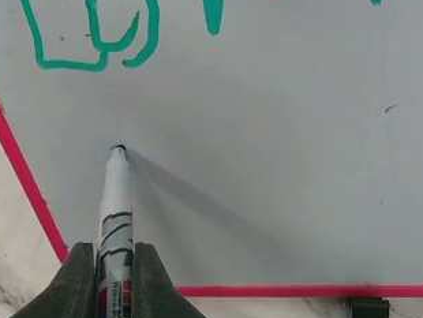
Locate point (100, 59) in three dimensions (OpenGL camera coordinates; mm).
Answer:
(-35, 31, -166)

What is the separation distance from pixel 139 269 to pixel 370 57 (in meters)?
0.089

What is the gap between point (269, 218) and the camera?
0.200 metres

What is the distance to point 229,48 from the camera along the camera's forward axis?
16.0cm

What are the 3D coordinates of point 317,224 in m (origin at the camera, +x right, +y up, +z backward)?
(0.038, -0.024, -0.199)

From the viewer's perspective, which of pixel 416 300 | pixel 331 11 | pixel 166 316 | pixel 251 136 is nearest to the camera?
pixel 166 316

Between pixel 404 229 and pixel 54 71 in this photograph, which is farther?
pixel 404 229

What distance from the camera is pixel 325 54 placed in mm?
159

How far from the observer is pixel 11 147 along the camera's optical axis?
7.56 inches

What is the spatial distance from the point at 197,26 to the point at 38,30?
0.161 ft

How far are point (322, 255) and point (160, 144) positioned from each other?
0.252 feet

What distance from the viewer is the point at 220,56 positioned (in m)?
0.162

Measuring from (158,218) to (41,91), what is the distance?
0.066 meters

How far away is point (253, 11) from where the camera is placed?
15.3 centimetres

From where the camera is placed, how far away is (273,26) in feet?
0.508

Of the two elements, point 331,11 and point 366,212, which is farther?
point 366,212

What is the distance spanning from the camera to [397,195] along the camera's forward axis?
0.187 meters
